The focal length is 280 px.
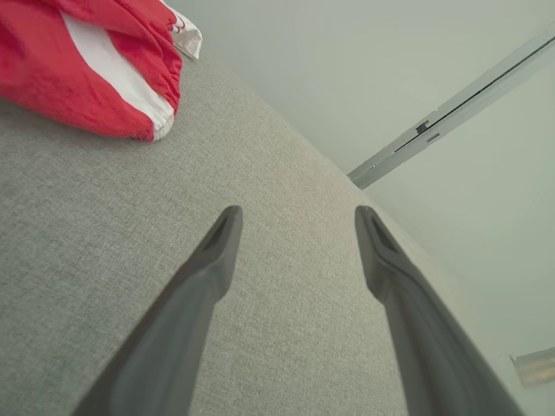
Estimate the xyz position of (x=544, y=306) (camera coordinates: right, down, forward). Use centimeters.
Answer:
(103.8, 38.5, 102.7)

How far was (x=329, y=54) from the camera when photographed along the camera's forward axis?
0.64m

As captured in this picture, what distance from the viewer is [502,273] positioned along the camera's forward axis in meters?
0.96

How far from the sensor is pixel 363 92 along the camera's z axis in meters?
0.68

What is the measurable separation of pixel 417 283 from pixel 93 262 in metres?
0.16

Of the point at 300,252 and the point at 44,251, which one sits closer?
the point at 44,251

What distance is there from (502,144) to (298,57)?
572 millimetres

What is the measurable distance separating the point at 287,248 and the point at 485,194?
2.642ft

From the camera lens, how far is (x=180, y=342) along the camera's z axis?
62mm

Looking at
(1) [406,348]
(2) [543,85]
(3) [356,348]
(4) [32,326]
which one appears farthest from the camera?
(2) [543,85]

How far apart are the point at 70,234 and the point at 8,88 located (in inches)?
3.13

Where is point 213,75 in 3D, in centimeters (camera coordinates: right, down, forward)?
(-8.0, -16.7, 35.1)

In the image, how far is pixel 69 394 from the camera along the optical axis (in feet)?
0.42

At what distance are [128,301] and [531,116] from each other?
2.930 feet

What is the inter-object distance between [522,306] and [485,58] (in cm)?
99.1

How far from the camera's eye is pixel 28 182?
0.512 feet

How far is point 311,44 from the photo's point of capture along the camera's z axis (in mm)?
630

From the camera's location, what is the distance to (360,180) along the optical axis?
84.7cm

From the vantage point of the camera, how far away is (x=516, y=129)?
665mm

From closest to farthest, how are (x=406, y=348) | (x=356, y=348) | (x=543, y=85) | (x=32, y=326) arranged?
(x=406, y=348) < (x=32, y=326) < (x=356, y=348) < (x=543, y=85)

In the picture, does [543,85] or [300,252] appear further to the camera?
[543,85]

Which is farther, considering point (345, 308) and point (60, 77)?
point (345, 308)

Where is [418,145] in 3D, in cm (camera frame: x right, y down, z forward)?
(38.3, -17.1, 74.4)
